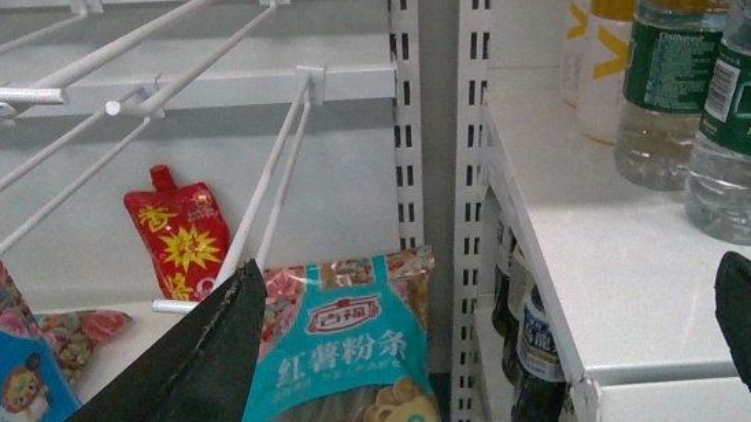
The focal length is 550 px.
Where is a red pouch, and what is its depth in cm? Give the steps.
Location: (178, 234)
Edge pixels: (145, 247), (220, 214)
Size in pixels = sqrt((220 - 145)**2 + (247 - 214)**2) = 82 px
Actual size ~ 8.9 cm
Distance from the camera = focal length * actual size / size in pixels = 550 * 8.9 / 82 = 59.7 cm
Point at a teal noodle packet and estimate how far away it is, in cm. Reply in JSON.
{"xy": [350, 371], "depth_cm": 49.2}
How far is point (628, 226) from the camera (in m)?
0.353
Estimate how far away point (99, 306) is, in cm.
63.2
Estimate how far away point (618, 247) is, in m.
0.334
